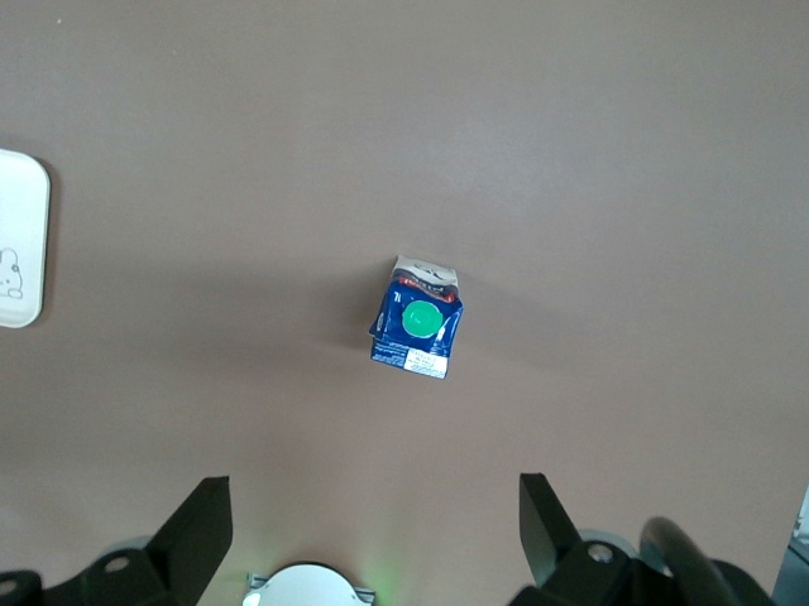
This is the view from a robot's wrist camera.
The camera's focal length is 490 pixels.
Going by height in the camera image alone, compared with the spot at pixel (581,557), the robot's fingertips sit higher.
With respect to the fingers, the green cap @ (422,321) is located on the right.
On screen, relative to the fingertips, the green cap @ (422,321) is higher.
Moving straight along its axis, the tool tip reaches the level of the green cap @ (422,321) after 27.5 centimeters.
